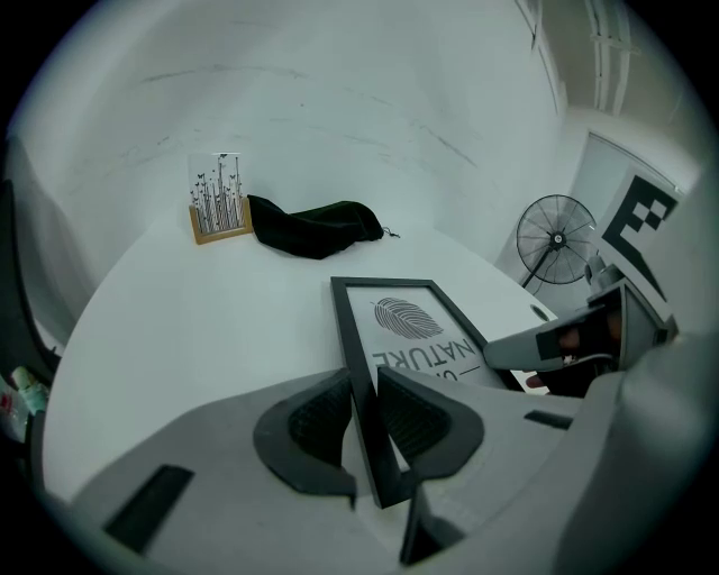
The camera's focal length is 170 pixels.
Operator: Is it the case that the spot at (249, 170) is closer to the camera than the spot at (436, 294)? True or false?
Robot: false
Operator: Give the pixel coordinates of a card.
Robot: (218, 202)
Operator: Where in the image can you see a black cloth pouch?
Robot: (312, 225)
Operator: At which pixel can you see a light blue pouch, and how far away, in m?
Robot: no light blue pouch in view
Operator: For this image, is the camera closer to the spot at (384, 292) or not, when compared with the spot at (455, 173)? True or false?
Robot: true
